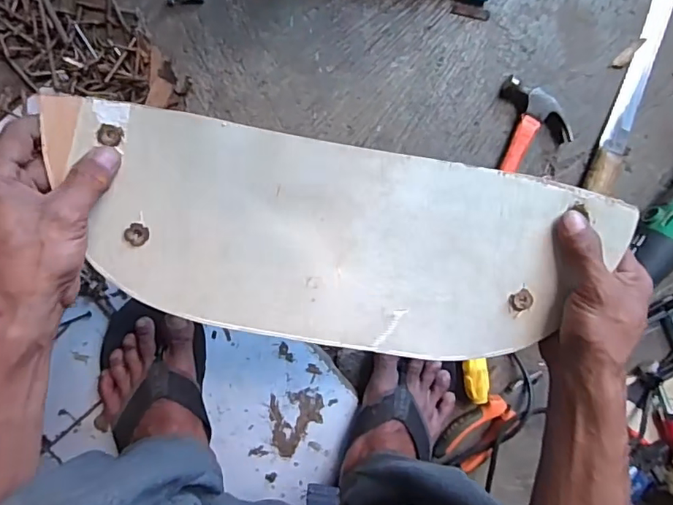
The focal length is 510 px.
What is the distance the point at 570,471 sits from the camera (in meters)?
0.398

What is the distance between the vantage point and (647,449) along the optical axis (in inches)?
25.53

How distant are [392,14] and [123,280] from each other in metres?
0.417

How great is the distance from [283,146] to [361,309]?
0.144m

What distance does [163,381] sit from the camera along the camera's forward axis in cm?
53.7

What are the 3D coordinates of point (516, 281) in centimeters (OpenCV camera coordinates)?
(14.4, 2.2, 40.8)

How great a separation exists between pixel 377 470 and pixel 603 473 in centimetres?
18.3

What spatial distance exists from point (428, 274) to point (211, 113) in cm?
32.0

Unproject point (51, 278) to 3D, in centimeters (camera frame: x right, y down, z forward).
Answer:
(-17.5, 1.5, 31.2)

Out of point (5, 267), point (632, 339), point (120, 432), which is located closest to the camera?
point (5, 267)

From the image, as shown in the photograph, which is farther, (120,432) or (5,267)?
(120,432)

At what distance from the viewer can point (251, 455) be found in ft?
1.997

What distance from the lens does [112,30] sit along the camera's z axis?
54.3 cm

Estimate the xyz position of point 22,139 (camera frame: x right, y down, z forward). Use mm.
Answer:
(-205, -74, 328)

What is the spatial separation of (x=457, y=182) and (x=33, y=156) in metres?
0.306

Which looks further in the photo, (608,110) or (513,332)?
(608,110)

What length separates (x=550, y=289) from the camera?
1.338 feet

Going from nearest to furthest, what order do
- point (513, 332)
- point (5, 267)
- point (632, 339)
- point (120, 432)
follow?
1. point (5, 267)
2. point (632, 339)
3. point (513, 332)
4. point (120, 432)

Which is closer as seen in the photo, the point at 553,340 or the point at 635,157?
the point at 553,340

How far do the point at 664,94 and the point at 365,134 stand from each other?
37.1 cm

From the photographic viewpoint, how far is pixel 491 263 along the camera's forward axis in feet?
1.336

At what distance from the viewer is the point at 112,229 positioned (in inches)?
14.60

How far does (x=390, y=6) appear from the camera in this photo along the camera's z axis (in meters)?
0.572
